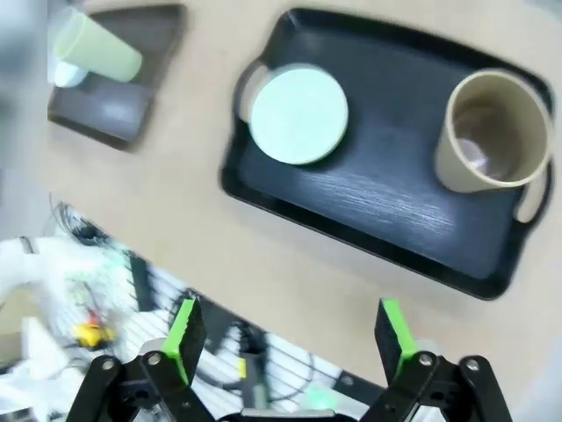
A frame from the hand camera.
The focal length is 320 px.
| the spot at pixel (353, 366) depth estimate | 15.0 inches. |
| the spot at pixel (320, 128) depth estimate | 13.7 inches. |
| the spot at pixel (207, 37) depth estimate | 18.1 inches. |
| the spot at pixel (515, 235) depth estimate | 12.0 inches. |
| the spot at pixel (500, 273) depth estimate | 12.2 inches. |
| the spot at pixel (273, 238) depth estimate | 16.7 inches. |
